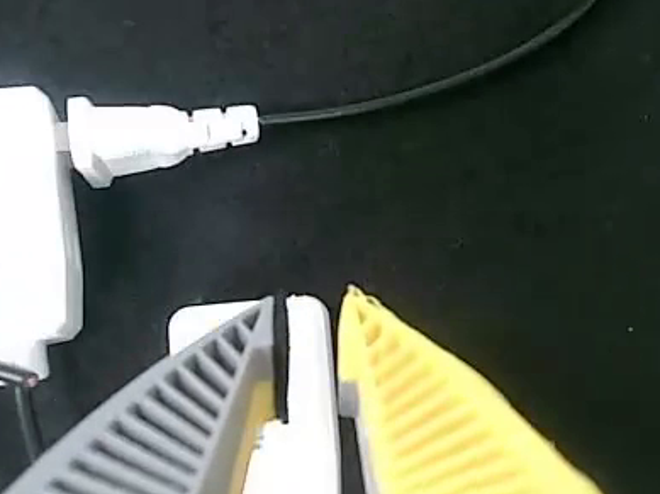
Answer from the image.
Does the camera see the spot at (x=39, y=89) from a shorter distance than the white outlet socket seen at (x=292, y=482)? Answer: Nope
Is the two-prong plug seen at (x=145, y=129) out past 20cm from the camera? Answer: Nope
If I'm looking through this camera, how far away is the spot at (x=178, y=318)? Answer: 16.4cm
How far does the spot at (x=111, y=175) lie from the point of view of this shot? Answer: 16.3cm
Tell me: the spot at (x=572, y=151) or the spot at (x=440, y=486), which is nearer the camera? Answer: The spot at (x=440, y=486)
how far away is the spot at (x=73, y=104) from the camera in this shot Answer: 15.9cm
